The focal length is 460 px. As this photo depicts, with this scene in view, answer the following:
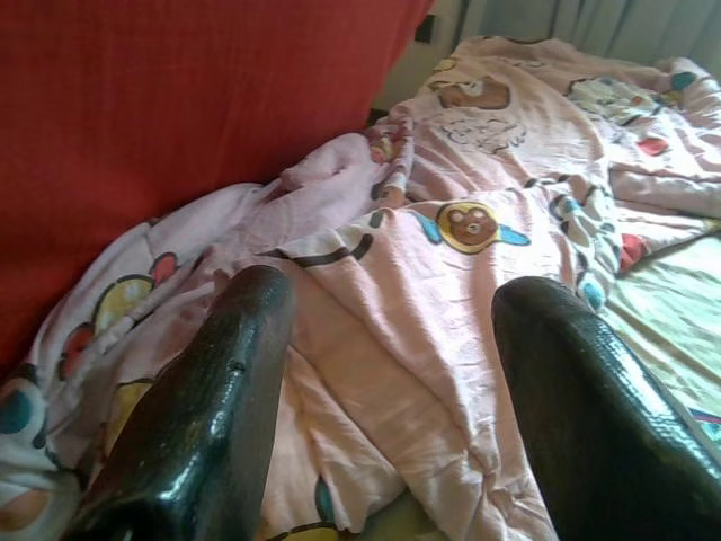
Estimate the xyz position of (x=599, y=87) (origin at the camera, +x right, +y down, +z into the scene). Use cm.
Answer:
(53.6, -41.2, 101.2)

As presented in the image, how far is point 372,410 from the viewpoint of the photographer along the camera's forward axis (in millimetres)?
331

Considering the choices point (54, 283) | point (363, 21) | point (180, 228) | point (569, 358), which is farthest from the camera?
point (363, 21)

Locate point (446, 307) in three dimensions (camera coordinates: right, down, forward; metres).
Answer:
(0.072, 0.031, 0.387)

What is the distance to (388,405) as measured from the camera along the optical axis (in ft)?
1.08

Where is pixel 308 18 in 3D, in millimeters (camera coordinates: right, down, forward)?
(-48, -226, 406)

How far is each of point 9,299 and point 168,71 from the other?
196 mm

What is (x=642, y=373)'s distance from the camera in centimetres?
6.3

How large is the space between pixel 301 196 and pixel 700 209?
23.55 inches

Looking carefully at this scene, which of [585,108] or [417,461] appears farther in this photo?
[585,108]

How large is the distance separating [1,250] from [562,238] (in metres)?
0.51

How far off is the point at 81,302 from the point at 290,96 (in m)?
0.28

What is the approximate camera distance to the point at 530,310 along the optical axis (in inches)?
3.44

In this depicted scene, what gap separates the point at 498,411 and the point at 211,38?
0.35 metres

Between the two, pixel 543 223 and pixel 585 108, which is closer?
pixel 543 223

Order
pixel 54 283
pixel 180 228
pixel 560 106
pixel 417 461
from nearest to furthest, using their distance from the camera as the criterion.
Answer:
pixel 417 461 → pixel 54 283 → pixel 180 228 → pixel 560 106

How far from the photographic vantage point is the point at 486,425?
0.33 metres

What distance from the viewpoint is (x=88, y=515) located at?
0.05 m

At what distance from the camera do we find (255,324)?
76mm

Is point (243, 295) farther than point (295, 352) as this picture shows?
No

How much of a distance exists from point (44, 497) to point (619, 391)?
396mm

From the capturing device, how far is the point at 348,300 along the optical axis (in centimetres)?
35.6

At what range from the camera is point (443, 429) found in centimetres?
32.3
